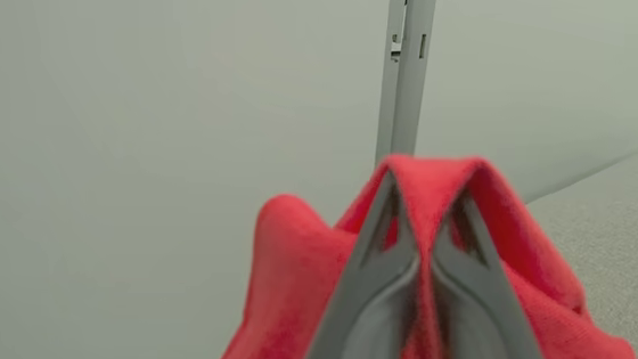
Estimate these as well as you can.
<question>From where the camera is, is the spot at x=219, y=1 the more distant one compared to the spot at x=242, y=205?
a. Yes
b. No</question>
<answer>b.</answer>
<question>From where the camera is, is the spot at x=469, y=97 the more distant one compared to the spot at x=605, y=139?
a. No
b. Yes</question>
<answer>a.</answer>
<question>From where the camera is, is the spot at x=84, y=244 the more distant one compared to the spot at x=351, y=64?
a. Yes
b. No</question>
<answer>b.</answer>
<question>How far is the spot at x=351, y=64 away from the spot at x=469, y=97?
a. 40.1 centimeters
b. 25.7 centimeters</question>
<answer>b.</answer>
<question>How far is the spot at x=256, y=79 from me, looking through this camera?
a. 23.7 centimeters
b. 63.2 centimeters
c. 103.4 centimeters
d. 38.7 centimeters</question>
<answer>b.</answer>
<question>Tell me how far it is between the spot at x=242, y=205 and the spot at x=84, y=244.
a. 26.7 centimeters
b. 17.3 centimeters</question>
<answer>b.</answer>
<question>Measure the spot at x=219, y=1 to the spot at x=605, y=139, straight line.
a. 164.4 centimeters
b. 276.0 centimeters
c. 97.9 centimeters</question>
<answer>c.</answer>
